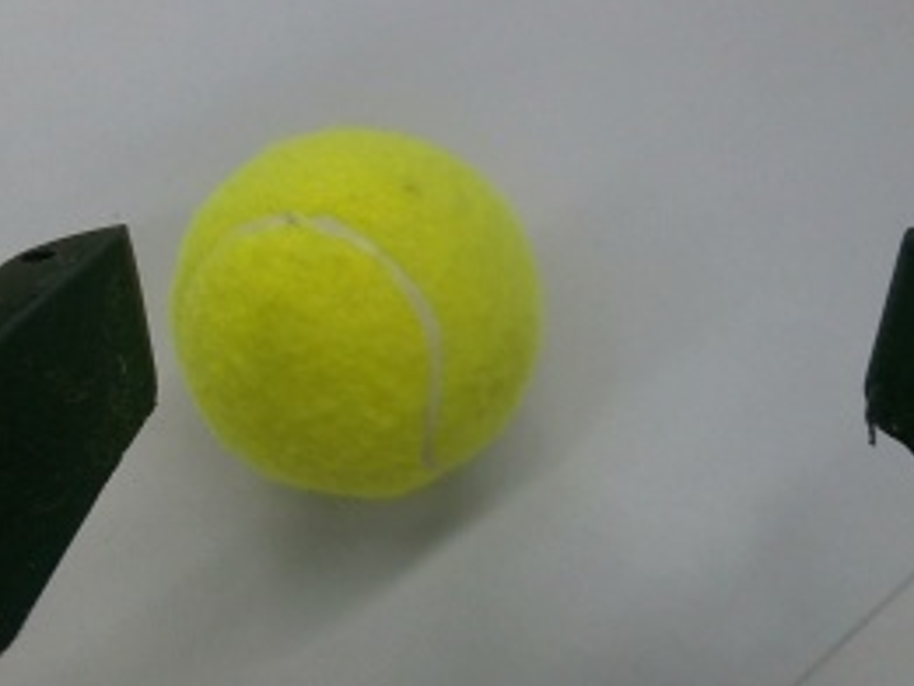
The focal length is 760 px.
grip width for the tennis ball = 0.060 m
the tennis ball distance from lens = 0.109 m
